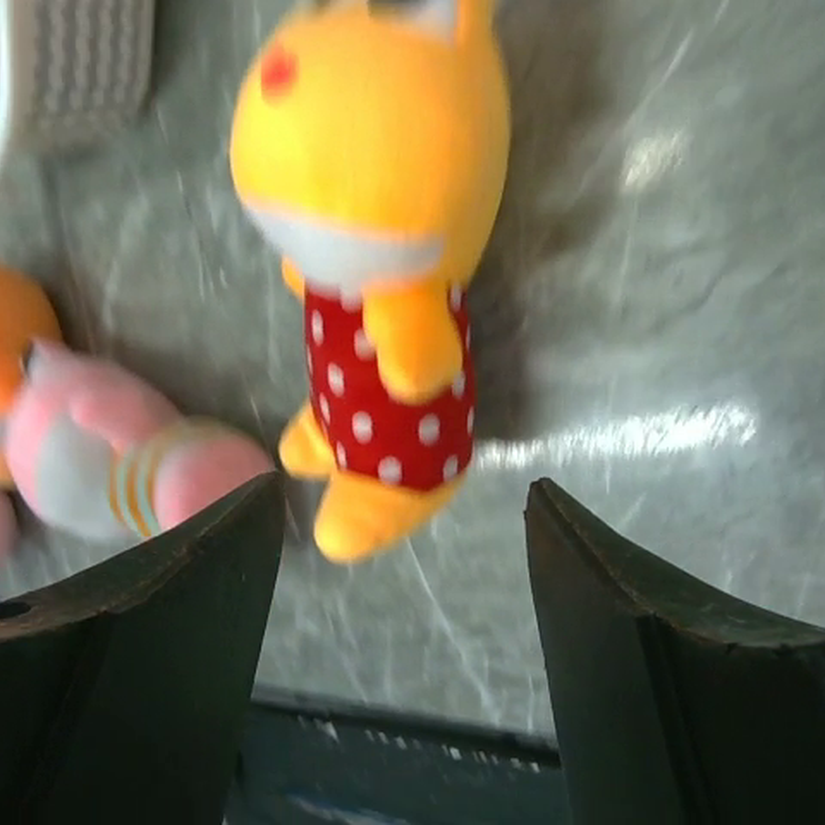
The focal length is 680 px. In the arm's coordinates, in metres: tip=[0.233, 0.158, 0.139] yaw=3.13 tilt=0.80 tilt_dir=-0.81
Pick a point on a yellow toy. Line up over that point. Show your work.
Yellow toy: at (368, 145)
Going straight down, the gripper lands at: (621, 365)
Gap right in the image ≈ -0.046 m
Gap up in the image ≈ 0.074 m
Image right, in the arm's axes = (cos(yaw), sin(yaw)) = (cos(3.13), sin(3.13)) = (-1.000, 0.012)
Image up, in the arm's axes = (-sin(yaw), cos(yaw)) = (-0.012, -1.000)
Move = gap right × image right + gap up × image up = -0.046 × (-1.000, 0.012) + 0.074 × (-0.012, -1.000) = (0.045, -0.075) m
Target = tip + move = (0.233, 0.158) + (0.045, -0.075) = (0.278, 0.083) m
Length of the move = √(0.045² + (-0.075)²) = 0.087 m
Already lined up (within 0.02 m)? 0.087 ≥ 0.02, so no
